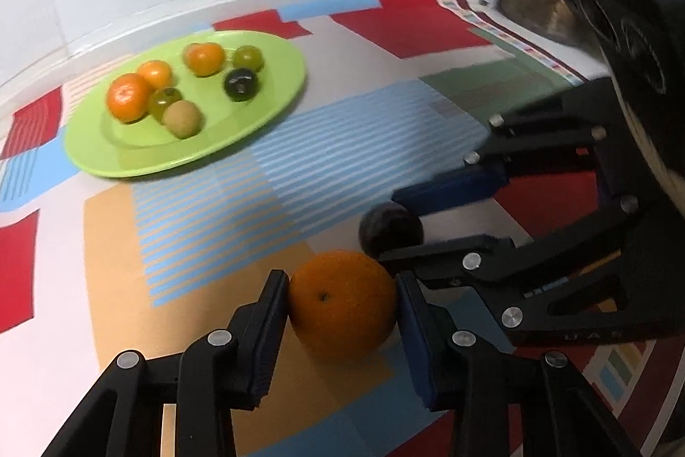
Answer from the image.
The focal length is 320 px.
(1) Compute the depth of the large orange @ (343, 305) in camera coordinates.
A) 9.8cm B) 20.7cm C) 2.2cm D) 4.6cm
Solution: A
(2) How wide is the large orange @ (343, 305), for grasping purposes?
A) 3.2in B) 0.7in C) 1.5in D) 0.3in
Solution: C
